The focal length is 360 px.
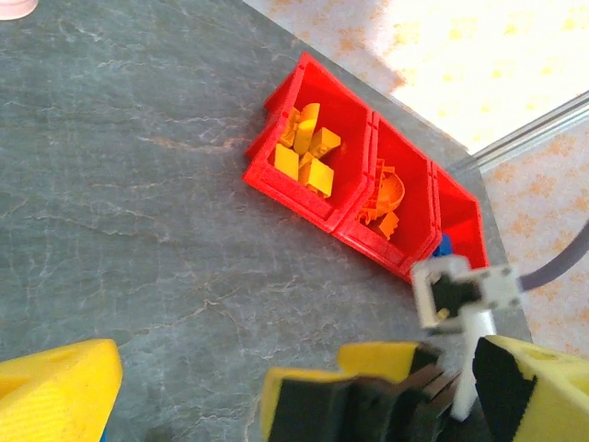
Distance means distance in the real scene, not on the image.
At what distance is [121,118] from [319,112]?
0.24 m

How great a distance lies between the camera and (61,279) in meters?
0.26

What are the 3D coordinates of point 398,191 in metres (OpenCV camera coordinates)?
(0.151, -0.043, 0.502)

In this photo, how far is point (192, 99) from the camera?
0.40 m

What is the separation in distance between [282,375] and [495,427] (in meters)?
0.12

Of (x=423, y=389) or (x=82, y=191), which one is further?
(x=82, y=191)

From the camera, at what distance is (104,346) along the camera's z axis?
3.56 inches

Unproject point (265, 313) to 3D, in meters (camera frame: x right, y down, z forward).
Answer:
(-0.024, 0.088, 0.349)

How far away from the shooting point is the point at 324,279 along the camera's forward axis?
0.41 m

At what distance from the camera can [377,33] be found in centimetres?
62.2

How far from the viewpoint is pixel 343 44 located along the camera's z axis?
63.8 cm

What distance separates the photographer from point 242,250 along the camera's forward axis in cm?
36.2

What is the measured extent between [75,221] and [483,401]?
0.951 feet

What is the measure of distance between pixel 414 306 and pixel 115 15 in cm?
50.4

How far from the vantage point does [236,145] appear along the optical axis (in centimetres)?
41.2

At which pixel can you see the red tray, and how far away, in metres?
(299,201), 0.387 metres

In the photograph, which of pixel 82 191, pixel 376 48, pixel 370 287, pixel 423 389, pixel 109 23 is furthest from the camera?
pixel 376 48

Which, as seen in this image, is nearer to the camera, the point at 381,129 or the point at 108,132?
the point at 108,132
